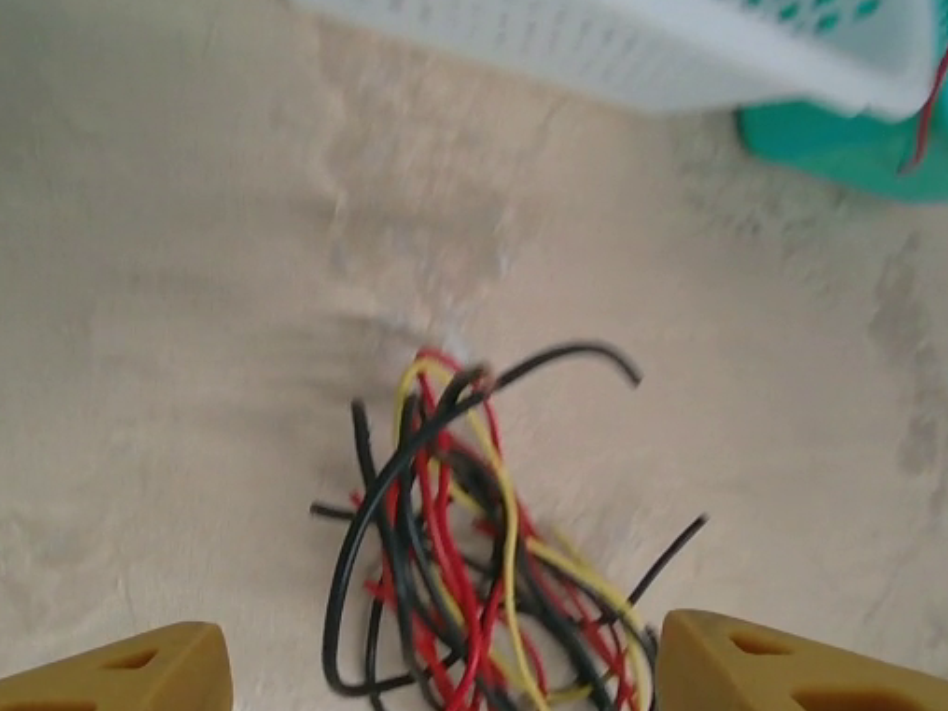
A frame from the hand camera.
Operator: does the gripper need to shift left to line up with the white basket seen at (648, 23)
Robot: No.
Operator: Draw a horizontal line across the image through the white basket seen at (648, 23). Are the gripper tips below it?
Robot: Yes.
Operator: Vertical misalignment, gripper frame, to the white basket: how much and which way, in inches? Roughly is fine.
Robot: 3 inches up.
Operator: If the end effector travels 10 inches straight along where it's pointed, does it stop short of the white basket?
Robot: No.
